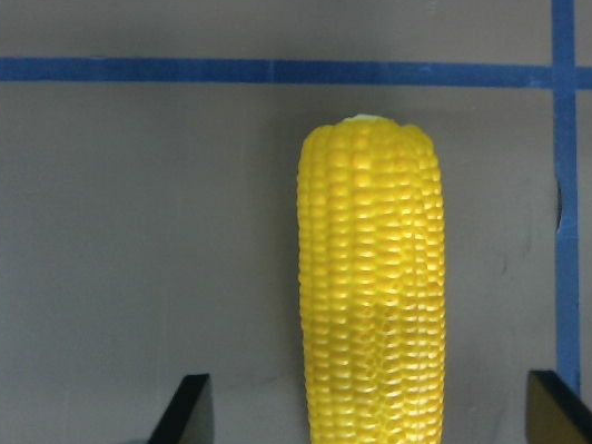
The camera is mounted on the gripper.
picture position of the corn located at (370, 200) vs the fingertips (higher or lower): Higher
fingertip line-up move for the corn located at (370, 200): Right by 0 cm, up by 6 cm
